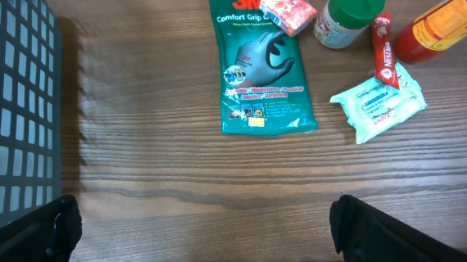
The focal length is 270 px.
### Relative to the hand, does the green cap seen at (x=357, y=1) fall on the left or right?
The green cap seen at (x=357, y=1)? right.

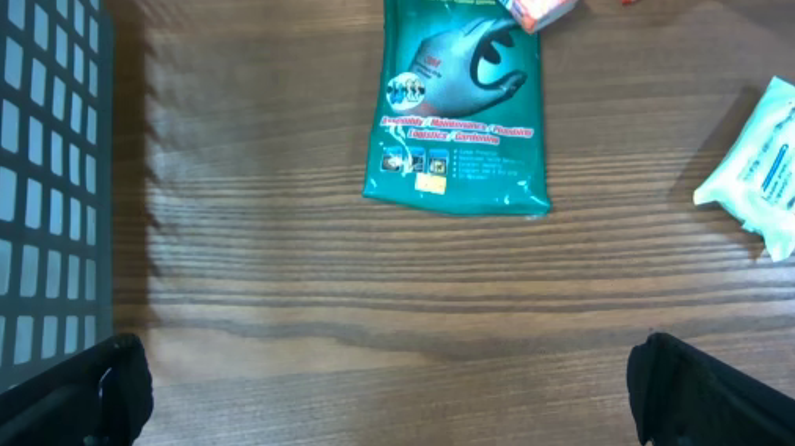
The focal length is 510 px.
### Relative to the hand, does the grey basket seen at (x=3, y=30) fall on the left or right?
The grey basket seen at (x=3, y=30)? left.

